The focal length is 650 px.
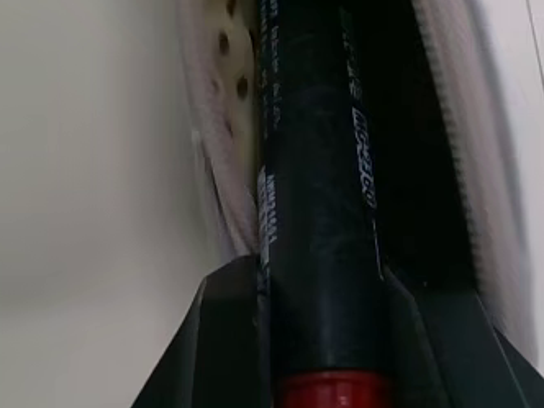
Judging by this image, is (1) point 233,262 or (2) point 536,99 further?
(2) point 536,99

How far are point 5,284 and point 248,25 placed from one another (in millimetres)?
66

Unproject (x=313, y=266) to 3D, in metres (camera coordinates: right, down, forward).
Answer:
(0.006, 0.009, 0.091)

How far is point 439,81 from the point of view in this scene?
101 millimetres

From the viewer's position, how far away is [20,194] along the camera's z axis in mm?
124

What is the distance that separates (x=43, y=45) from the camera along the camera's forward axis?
13.4 cm

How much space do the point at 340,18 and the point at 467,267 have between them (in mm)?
50

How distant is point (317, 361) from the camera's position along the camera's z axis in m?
0.082

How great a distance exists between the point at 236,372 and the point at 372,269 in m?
0.031

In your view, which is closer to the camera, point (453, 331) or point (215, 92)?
point (453, 331)

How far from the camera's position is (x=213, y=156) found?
11.3 centimetres

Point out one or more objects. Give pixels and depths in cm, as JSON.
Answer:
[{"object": "red marker", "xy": [321, 171], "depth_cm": 10.0}]

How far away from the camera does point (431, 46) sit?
10.1 cm

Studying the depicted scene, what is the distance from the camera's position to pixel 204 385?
67mm

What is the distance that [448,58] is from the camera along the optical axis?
9.9cm

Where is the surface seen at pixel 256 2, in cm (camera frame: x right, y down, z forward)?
(-0.3, -3.8, 12.4)

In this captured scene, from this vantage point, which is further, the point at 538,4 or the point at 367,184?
the point at 538,4
